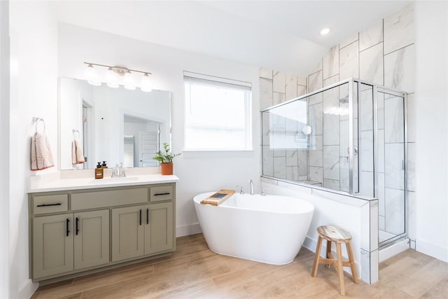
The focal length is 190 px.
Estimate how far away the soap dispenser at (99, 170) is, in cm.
215.0
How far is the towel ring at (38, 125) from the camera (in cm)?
169.7
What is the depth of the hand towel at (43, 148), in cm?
162.2
